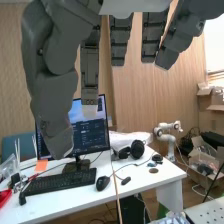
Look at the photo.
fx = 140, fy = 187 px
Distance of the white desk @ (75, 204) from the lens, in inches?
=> Close to 26.6 inches.
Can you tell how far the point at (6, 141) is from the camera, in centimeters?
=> About 233.0 centimeters from the camera.
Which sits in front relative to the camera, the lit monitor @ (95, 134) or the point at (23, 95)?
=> Closer: the lit monitor @ (95, 134)
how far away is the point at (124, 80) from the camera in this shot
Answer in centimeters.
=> Somewhere near 263.5 centimeters.
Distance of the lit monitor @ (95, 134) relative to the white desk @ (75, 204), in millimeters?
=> Approximately 428 millimeters.
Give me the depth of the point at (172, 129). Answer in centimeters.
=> The point at (172, 129) sits about 296.0 centimeters away.
